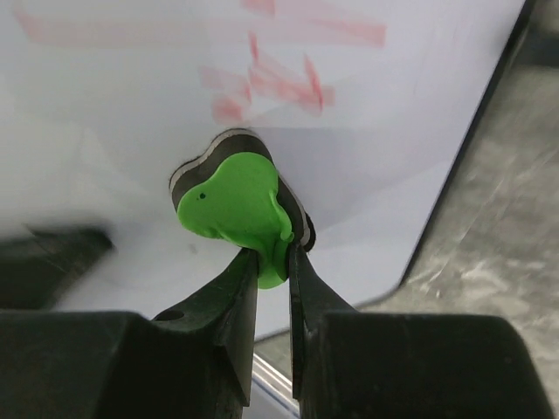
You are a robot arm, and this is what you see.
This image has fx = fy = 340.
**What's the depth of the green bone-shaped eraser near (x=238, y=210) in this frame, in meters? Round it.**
0.12 m

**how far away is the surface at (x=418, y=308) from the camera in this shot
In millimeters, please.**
260 mm

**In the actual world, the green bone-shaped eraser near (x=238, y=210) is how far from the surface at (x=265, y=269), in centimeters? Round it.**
3 cm

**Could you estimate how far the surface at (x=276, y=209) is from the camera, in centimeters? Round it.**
13 cm

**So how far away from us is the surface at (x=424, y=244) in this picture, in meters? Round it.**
0.23 m

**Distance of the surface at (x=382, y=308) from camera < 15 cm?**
no

